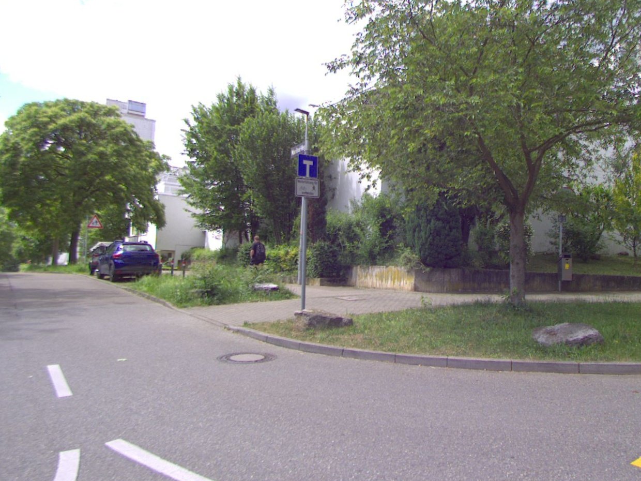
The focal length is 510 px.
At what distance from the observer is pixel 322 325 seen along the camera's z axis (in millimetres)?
8371

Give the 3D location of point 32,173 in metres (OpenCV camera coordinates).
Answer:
(-17.86, -4.01, 33.76)

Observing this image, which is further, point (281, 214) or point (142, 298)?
point (281, 214)

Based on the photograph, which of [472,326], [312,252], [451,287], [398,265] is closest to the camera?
[472,326]

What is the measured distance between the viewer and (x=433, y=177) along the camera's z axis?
11867 mm

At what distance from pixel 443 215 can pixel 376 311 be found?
5.94 metres

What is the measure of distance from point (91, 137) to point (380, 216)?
979 inches

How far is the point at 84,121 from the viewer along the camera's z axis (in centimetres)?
3466

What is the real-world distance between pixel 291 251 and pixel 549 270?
9914mm

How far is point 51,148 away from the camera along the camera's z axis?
39.5 metres

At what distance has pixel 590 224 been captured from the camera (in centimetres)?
1824

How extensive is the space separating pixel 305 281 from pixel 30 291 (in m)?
8.66

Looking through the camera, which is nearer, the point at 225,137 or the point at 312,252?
the point at 312,252

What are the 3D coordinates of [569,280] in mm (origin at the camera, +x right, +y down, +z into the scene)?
(8077, 1254, 15976)

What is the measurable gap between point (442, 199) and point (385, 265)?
4.97 metres

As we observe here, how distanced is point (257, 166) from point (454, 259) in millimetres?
11064

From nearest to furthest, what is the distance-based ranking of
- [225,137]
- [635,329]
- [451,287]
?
[635,329] < [451,287] < [225,137]

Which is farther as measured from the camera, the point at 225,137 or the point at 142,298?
the point at 225,137

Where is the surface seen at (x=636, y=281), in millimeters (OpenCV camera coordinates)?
(10397, 1295, 16035)

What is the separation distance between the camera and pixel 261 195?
23.1 m

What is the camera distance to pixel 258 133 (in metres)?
22.9

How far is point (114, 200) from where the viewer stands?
3625 cm

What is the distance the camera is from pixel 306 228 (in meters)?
19.5
